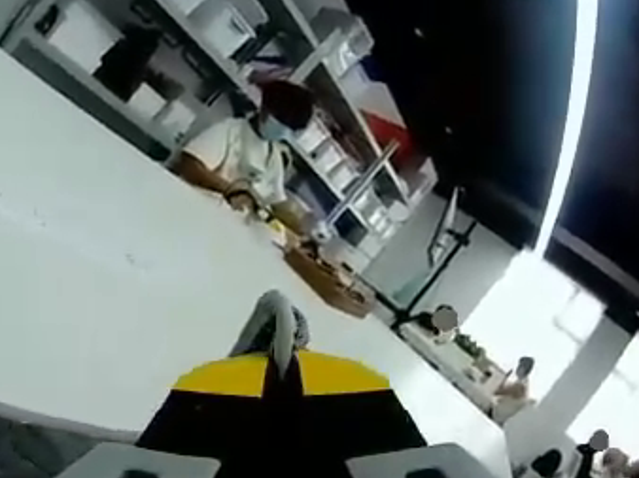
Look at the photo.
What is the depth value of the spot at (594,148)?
~2.80 m
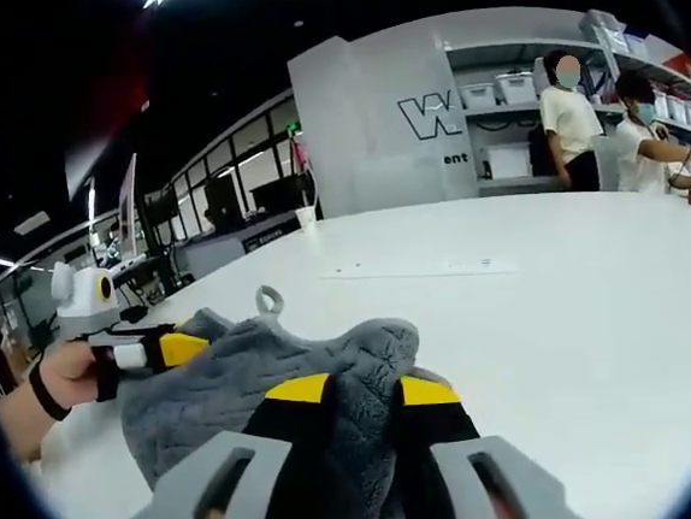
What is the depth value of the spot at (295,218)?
~2.61 m
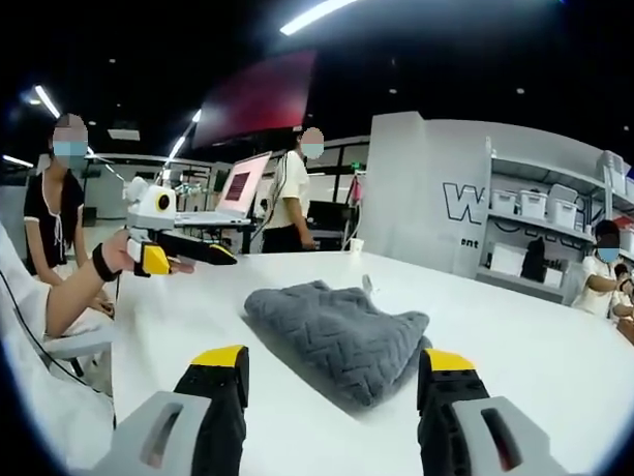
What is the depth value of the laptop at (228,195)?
~0.84 m
